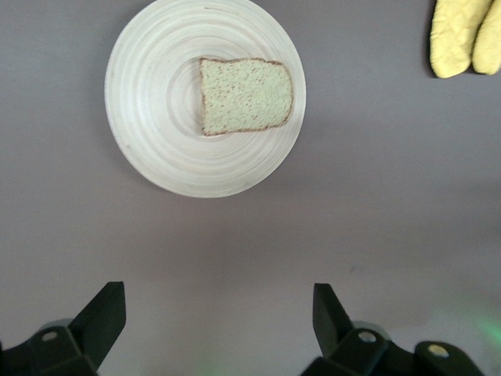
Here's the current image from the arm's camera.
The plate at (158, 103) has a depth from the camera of 0.49 m.
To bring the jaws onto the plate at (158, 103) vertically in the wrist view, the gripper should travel 0.15 m up.
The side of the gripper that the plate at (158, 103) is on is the left.
